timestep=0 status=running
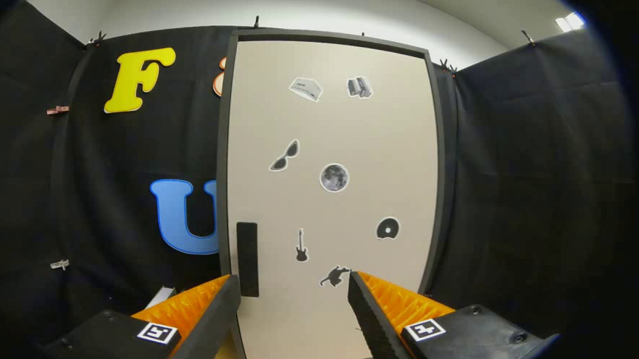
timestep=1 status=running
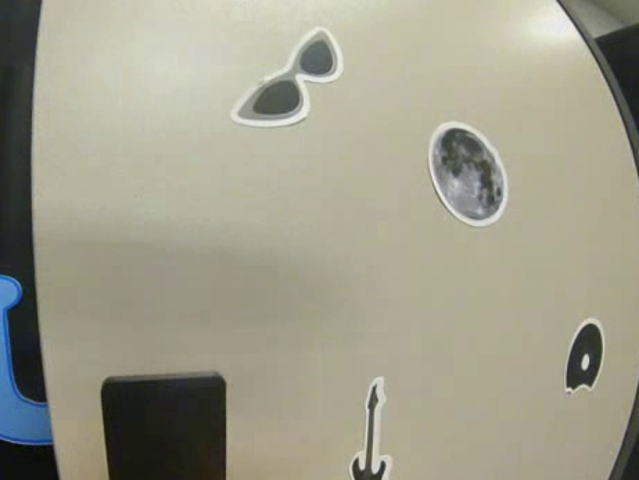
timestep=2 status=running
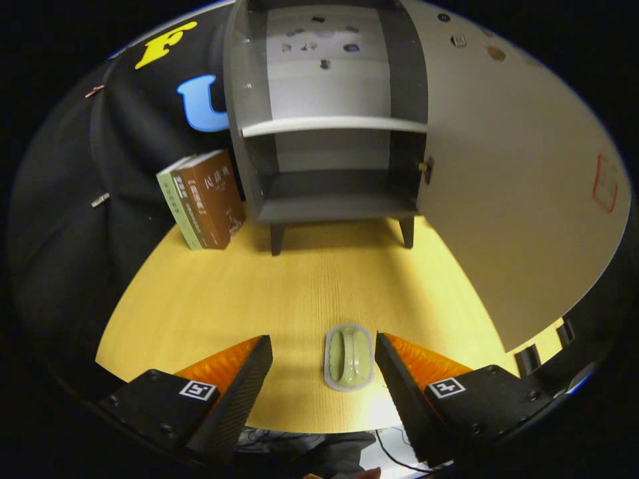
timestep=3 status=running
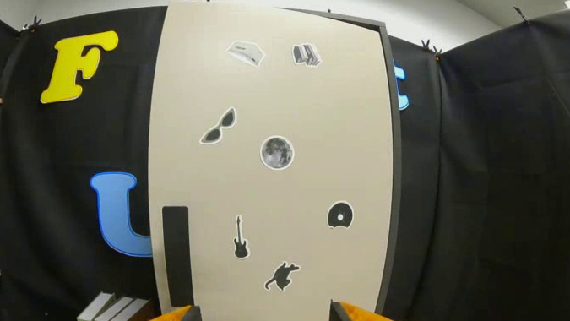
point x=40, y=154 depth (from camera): 61.2 cm.
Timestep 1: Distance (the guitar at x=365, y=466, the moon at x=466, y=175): 14.4 cm.
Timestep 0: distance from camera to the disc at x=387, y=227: 36.4 cm.
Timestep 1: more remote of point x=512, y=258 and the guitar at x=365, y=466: Point x=512, y=258.
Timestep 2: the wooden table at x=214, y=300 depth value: 40.1 cm.
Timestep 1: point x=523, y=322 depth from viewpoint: 19.7 cm.
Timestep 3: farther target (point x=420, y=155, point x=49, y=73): Point x=420, y=155.
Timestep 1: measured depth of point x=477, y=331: 18.7 cm.
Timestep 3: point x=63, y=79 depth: 64.1 cm.
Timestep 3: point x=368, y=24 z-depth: 40.5 cm.
